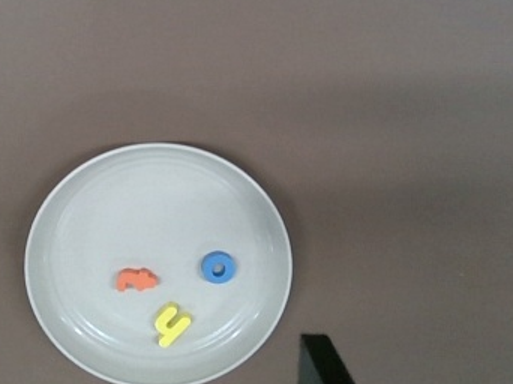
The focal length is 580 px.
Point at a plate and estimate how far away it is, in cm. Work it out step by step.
Position in the image: (155, 207)
Endpoints: (26, 266), (291, 266)
Size in the image = 291 - 26 = 265 px
Actual size ~ 19.8 cm
Distance from the camera = focal length * actual size / size in the image = 580 * 19.8 / 265 = 43.3 cm
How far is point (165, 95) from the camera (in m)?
0.428
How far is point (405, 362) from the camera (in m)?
0.474
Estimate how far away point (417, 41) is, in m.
0.419
